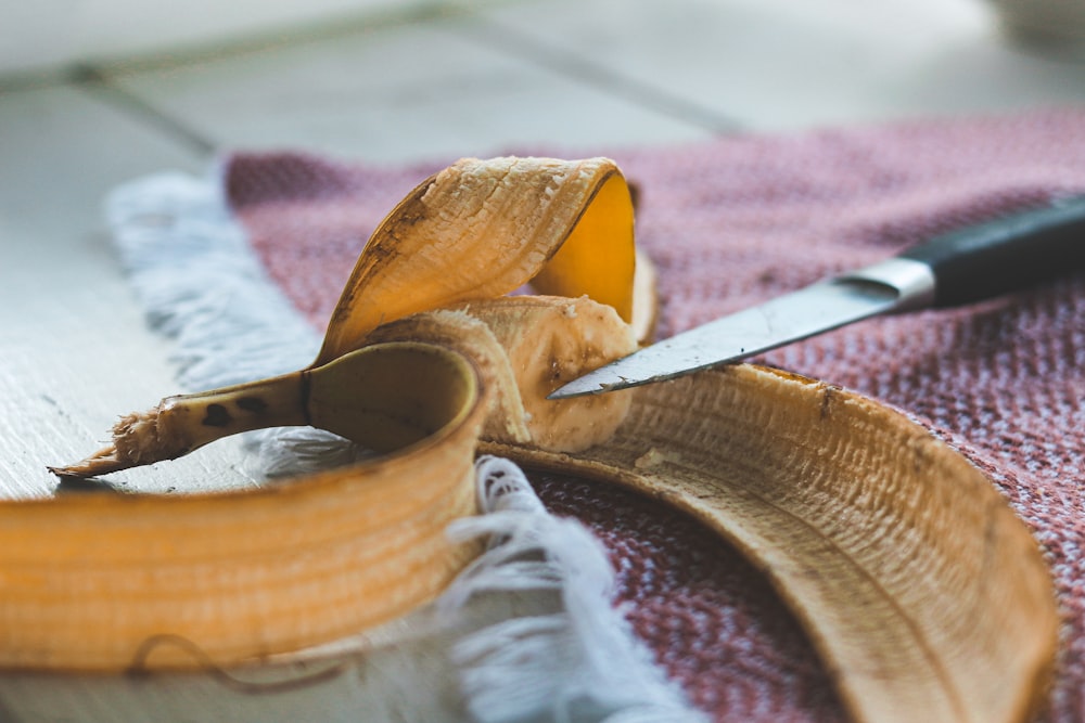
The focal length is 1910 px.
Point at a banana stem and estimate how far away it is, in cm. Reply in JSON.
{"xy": [196, 424], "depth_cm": 31.6}
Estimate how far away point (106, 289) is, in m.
0.428
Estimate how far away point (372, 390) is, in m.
0.317
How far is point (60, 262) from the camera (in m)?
0.442
